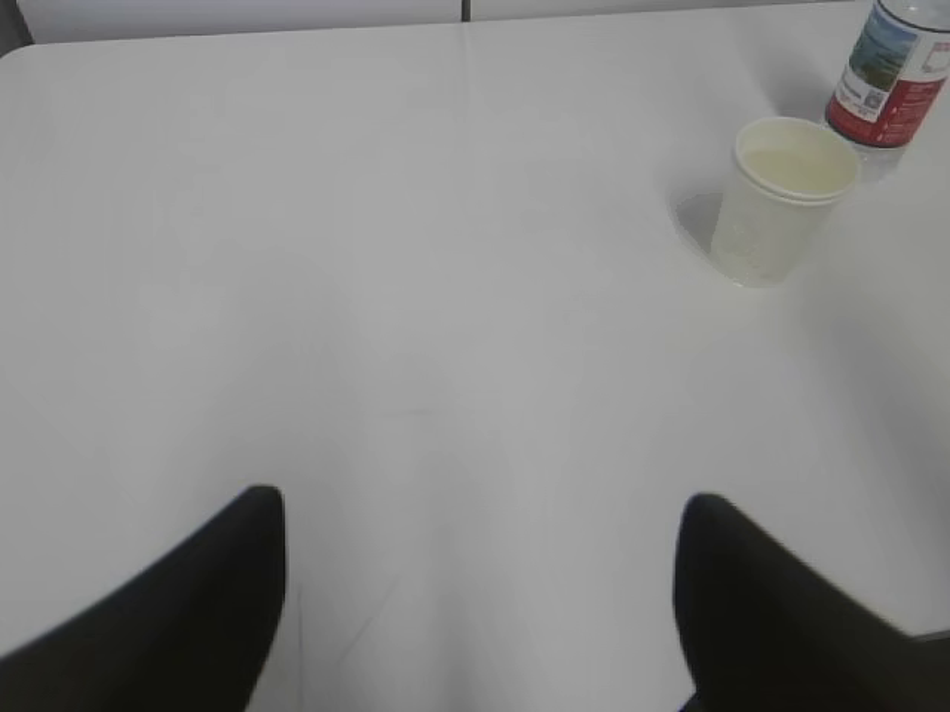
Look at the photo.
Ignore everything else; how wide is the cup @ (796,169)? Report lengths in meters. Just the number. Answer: 0.059
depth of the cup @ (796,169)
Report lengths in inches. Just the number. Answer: 16.4
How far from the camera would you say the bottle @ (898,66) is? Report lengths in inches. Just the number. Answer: 17.5
